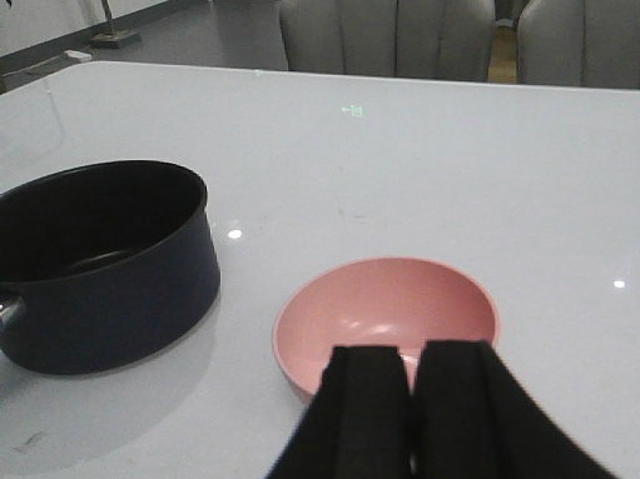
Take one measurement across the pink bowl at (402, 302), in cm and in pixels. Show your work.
Physical size ≈ 13.6 cm
Edges: (273, 338), (493, 306)
Apparent size = √((493 - 273)² + (338 - 306)²) = 222 px
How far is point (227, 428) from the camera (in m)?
0.38
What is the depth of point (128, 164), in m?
0.52
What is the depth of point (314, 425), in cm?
8.7
